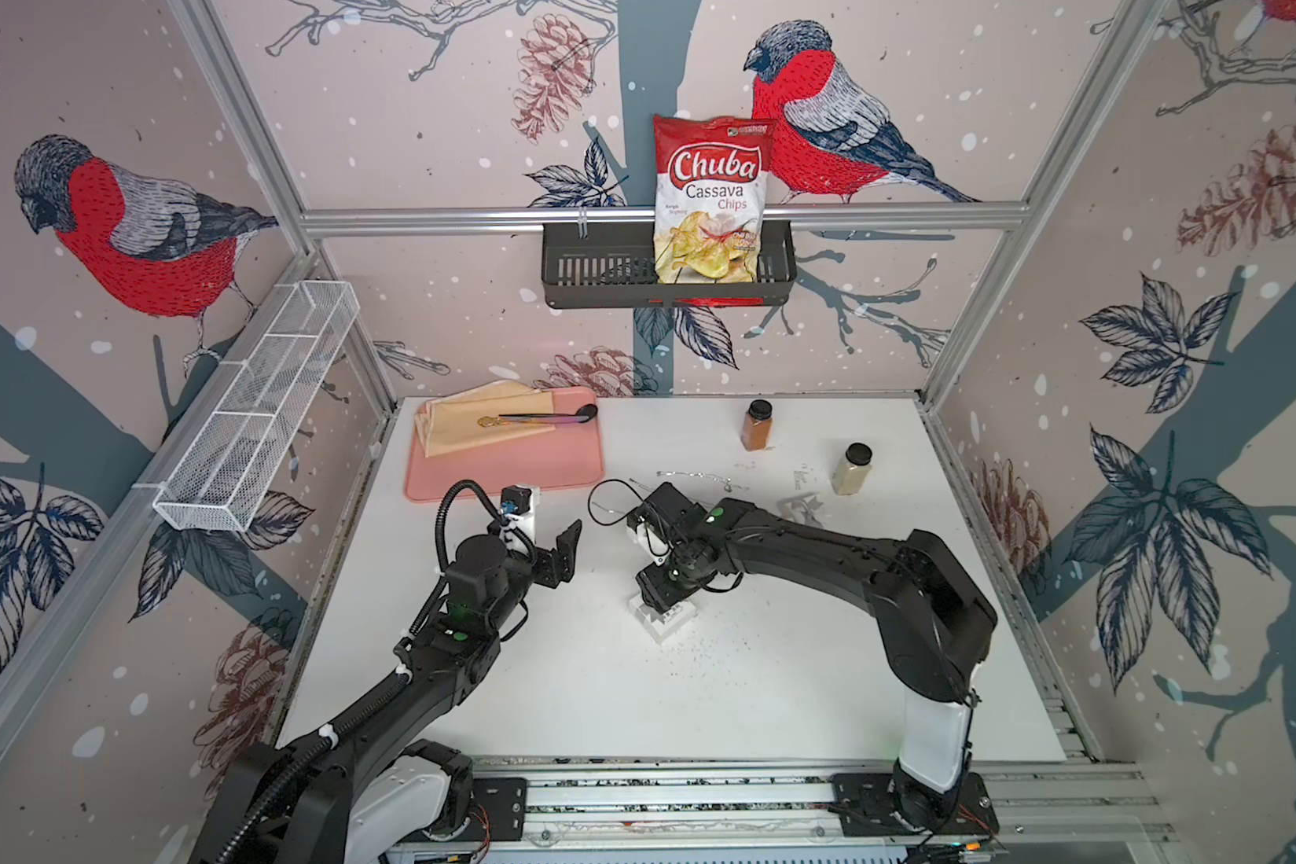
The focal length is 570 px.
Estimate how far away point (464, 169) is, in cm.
91.1
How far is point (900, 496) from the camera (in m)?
1.074
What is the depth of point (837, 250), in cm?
102.5
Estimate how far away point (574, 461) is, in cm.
111.8
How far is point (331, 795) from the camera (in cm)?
41.2
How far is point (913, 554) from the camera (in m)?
0.526
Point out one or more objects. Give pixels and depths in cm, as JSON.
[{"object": "pale spice jar", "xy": [849, 477], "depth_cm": 102.4}, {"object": "black wire basket", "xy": [587, 265], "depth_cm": 95.5}, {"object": "iridescent black spoon", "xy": [589, 413], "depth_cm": 118.7}, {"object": "orange spice jar", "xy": [757, 429], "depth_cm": 110.4}, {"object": "beige cloth", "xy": [448, 424], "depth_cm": 118.5}, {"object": "white mesh shelf", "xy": [256, 399], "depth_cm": 80.1}]
